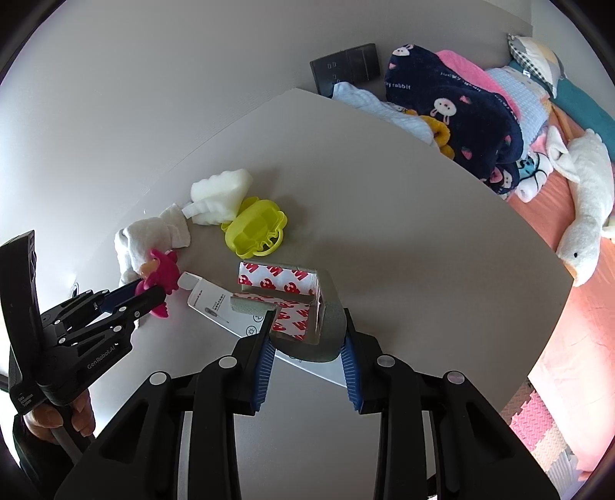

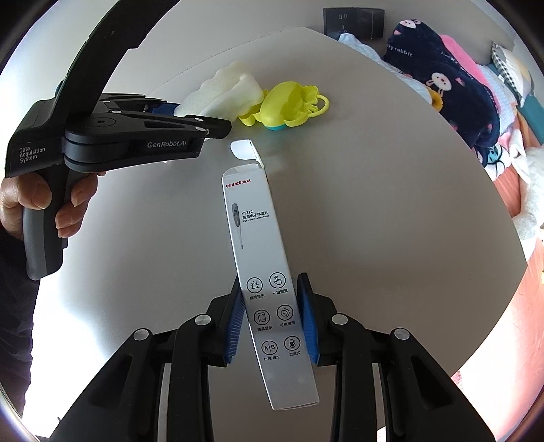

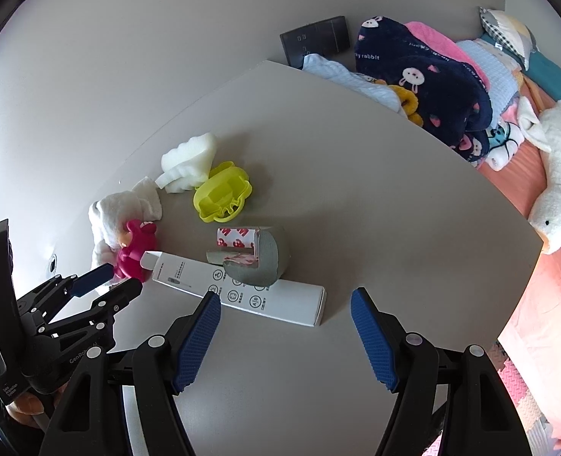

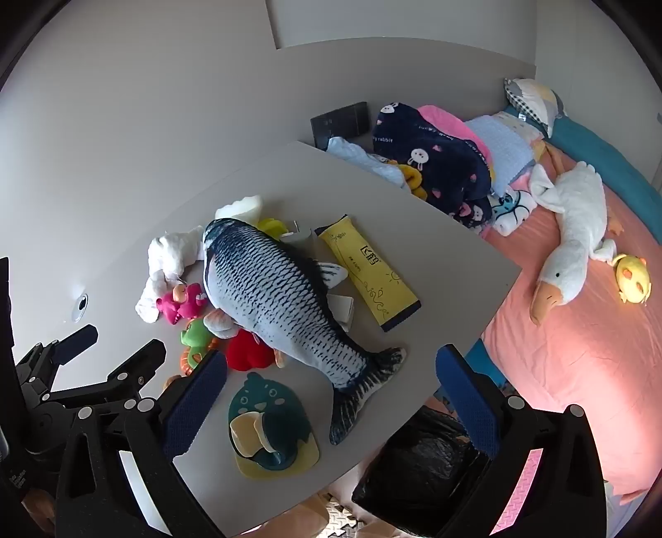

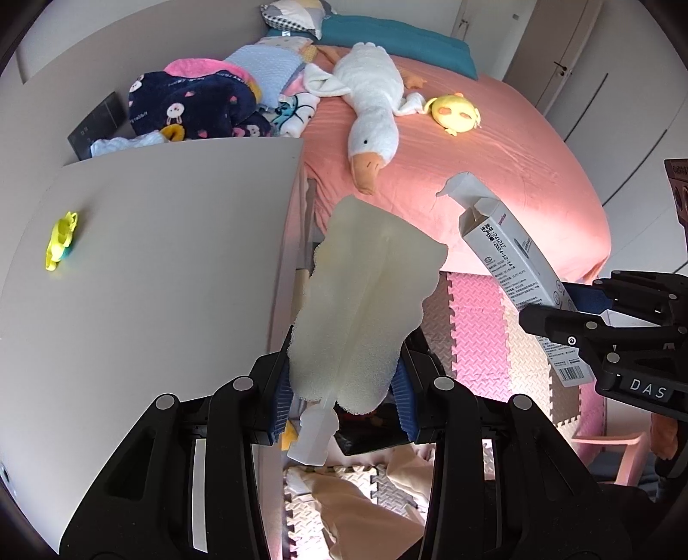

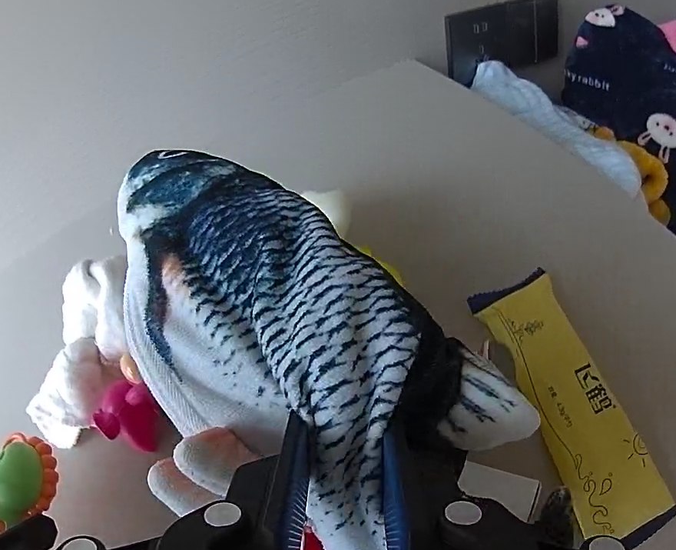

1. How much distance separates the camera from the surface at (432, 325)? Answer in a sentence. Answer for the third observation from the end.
It's 9.4 in away.
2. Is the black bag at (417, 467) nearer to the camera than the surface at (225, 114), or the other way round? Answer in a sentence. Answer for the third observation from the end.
Pretty sure it's the surface at (225, 114).
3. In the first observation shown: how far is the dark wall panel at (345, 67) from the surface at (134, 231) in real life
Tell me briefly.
About 18.2 in.
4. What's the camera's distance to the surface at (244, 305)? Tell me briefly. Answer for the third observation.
Depth: 5.9 in.
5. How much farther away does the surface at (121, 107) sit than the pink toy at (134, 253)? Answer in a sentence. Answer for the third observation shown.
The surface at (121, 107) sits 2.8 in further back.
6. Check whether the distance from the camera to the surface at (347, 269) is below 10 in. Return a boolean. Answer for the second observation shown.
True
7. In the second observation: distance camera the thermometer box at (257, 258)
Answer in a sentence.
The thermometer box at (257, 258) sits about 4.2 in away.
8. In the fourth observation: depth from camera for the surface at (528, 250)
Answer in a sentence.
The camera is 22.8 in from the surface at (528, 250).
